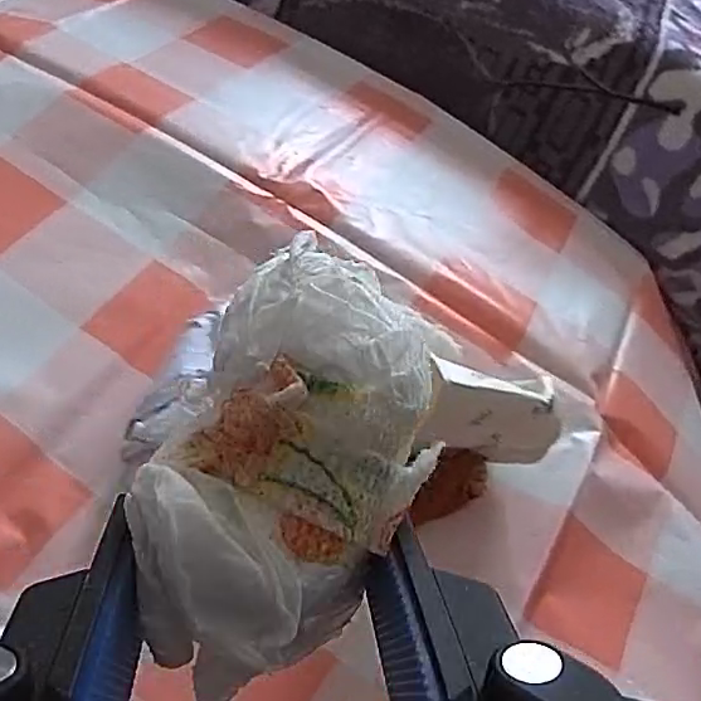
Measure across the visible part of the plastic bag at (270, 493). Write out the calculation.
Physical span ≈ 6.3 cm
Opposite edges: (177, 664), (382, 291)
Span in pixels = √((382 − 177)² + (664 − 291)²) = 426 px
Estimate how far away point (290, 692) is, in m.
0.259
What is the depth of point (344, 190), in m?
0.416
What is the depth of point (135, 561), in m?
0.102
